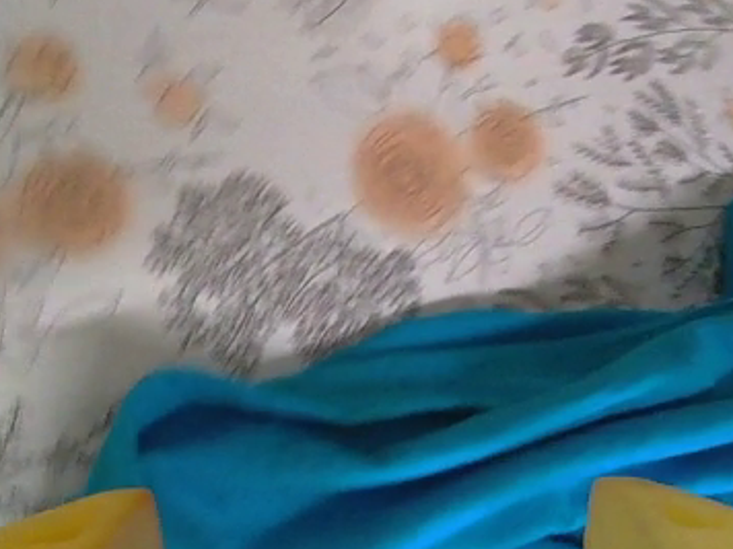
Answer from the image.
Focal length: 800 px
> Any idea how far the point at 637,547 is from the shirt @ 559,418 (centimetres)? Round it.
14 cm.
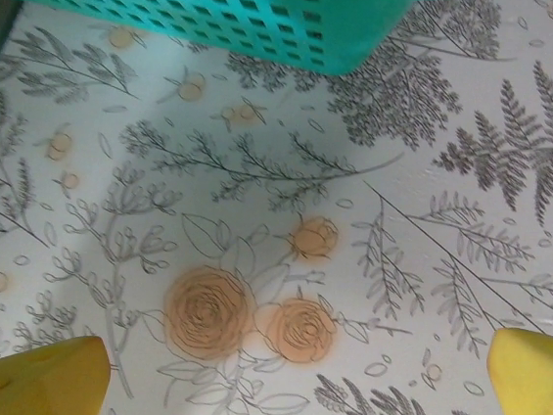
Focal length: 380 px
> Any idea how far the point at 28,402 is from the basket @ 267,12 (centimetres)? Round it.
12 cm.
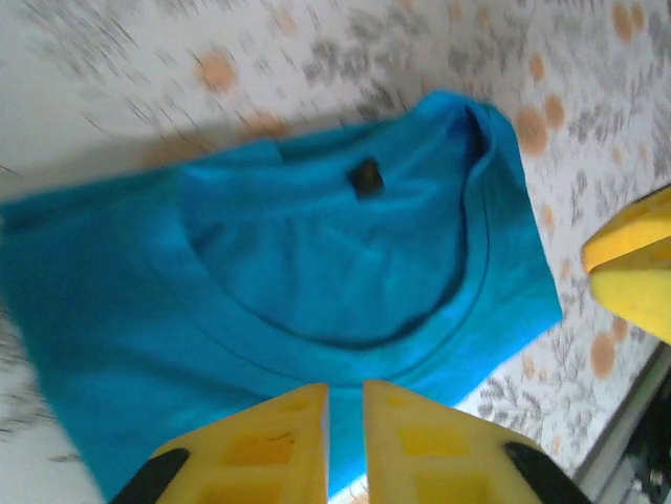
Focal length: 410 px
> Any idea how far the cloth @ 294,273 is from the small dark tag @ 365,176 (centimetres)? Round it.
5 cm.
